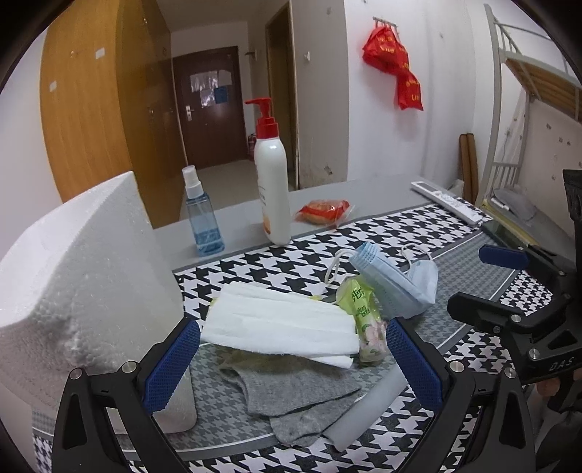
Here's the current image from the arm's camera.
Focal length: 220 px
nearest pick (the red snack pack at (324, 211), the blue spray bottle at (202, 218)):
The blue spray bottle.
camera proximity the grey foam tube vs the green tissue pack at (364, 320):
The grey foam tube.
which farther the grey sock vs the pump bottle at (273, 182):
The pump bottle.
